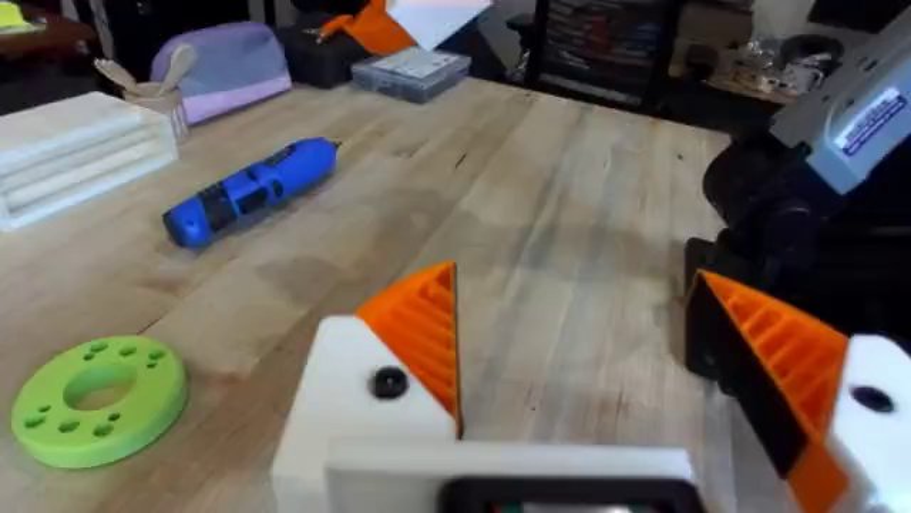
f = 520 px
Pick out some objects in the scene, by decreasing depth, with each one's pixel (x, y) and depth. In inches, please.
clear plastic case: [413, 74], 32.2 in
black bag: [328, 63], 31.6 in
purple pouch: [237, 64], 27.8 in
small cup: [170, 104], 23.9 in
wooden spoon: [182, 57], 23.7 in
blue electric screwdriver: [302, 164], 21.3 in
green plastic disc: [97, 402], 12.7 in

